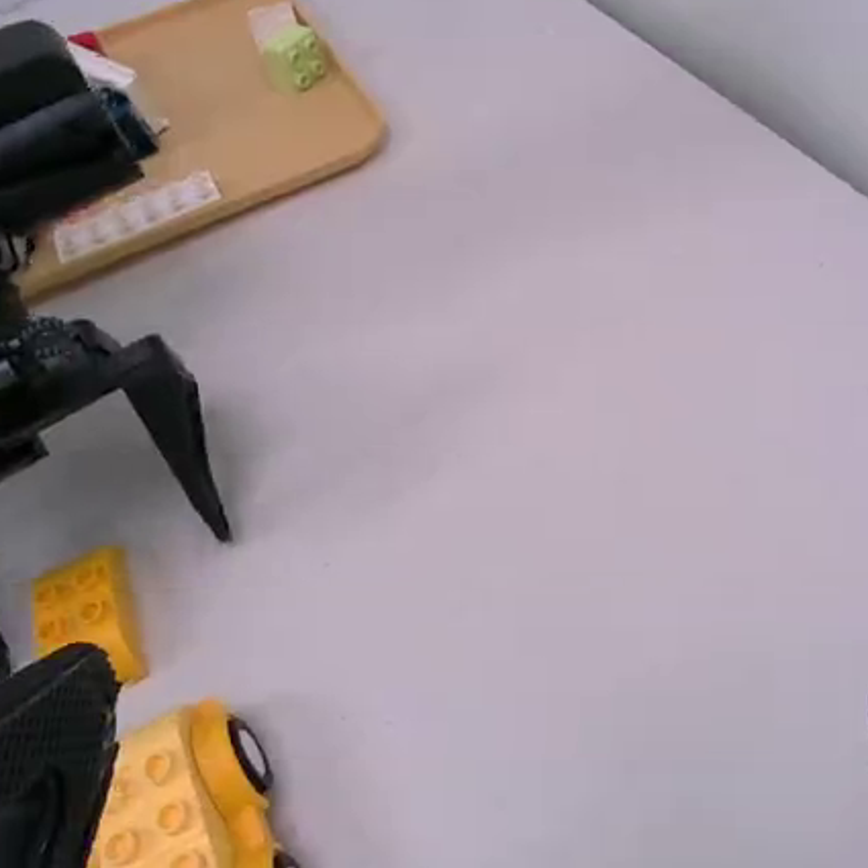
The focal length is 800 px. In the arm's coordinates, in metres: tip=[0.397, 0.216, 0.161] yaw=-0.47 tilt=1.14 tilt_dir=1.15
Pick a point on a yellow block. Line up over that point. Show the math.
Yellow block: pixel (80, 597)
Where the gripper would land: below the image
Offset right in the image ≈ -0.187 m
Offset up in the image ≈ 0.100 m
Image right, in the arm's axes = (cos(yaw), sin(yaw)) = (cos(-0.47), sin(-0.47)) = (0.892, -0.453)
Image up, in the arm's axes = (-sin(yaw), cos(yaw)) = (0.453, 0.892)
Move = offset right × image right + offset up × image up = -0.187 × (0.892, -0.453) + 0.100 × (0.453, 0.892) = (-0.122, 0.174) m
Target = tip + move = (0.397, 0.216) + (-0.122, 0.174) = (0.275, 0.390) m
Length of the move = √((-0.122)² + 0.174²) = 0.213 m
Lined up before the move (within 0.02 m)? 0.213 ≥ 0.02, so no
